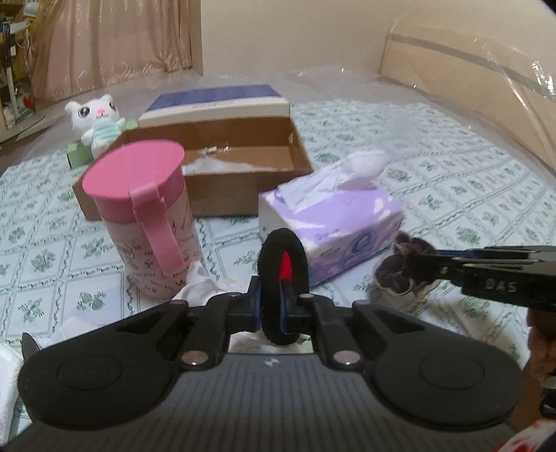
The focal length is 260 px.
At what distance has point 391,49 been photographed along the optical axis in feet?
4.474

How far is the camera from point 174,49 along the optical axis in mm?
1561

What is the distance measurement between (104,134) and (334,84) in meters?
0.945

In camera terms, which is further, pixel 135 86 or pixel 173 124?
pixel 135 86

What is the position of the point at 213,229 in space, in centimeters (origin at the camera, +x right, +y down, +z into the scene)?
(-7.3, 1.3, 32.4)

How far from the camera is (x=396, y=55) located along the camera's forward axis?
4.418ft

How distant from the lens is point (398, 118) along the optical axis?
0.704 m

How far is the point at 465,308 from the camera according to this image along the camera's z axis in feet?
0.715

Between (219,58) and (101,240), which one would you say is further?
(219,58)

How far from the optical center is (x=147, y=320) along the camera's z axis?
79mm

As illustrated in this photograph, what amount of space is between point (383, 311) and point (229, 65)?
1459 millimetres

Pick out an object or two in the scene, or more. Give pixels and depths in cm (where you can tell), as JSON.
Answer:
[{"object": "black disc", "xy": [283, 277]}, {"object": "tissue pack", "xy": [334, 222], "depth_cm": 23.5}, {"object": "pink cup", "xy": [149, 222], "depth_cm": 17.6}, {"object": "plush cat", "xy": [95, 121], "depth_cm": 42.6}, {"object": "box", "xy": [243, 174], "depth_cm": 29.8}]

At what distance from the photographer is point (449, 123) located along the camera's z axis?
781 millimetres

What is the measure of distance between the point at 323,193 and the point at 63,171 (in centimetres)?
57.4

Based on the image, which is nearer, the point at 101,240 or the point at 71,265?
the point at 71,265

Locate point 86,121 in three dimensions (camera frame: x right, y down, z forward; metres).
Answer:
(-0.388, -0.206, 0.414)

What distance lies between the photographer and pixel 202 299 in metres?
0.197

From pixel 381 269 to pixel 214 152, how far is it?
37.8 cm
